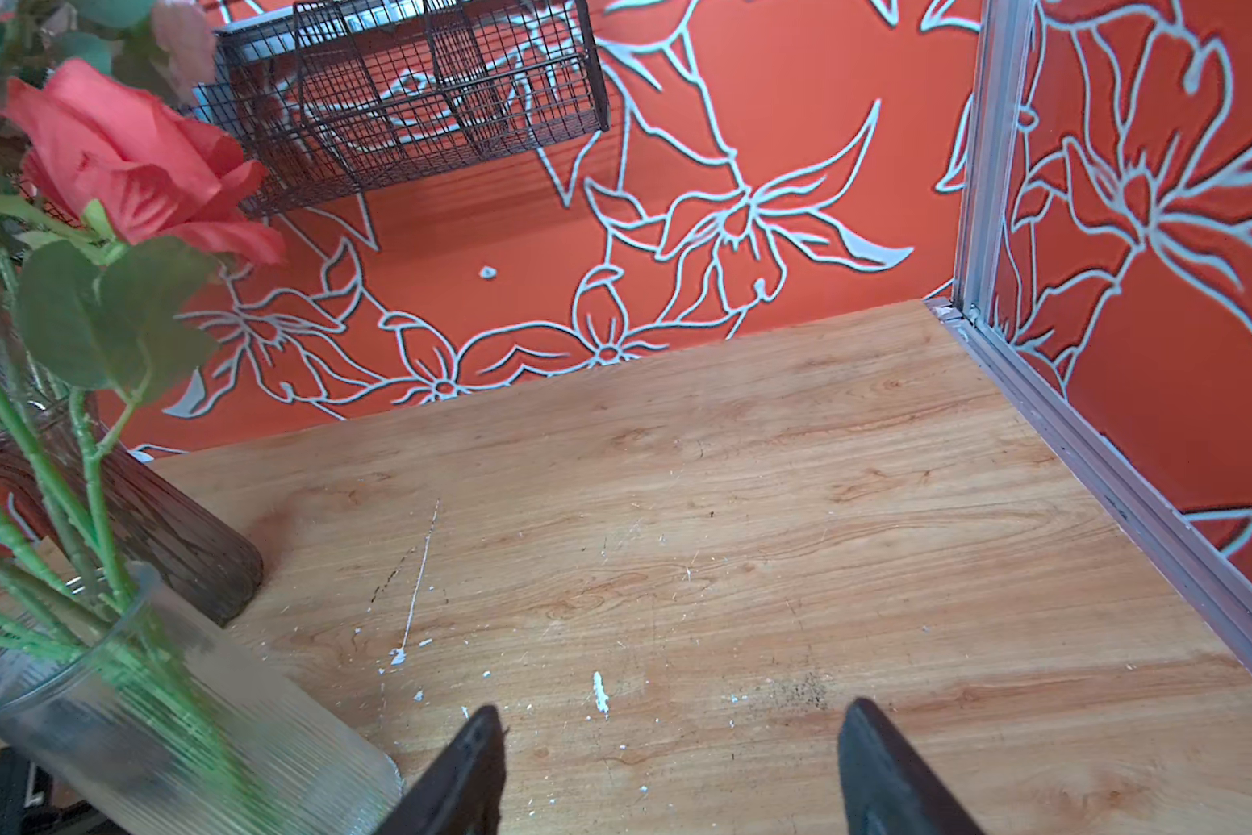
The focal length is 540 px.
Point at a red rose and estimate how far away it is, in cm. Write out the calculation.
Location: (130, 159)
Opposite edges: (116, 234), (175, 112)
Size in the image = sqrt((175 - 116)^2 + (234 - 112)^2) = 136 px
Real size: about 5.3 cm
Depth = focal length * real size / size in the image = 540 * 5.3 / 136 = 21.0 cm
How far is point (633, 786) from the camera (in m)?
0.317
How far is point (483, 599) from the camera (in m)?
0.449
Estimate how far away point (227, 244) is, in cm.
21.6
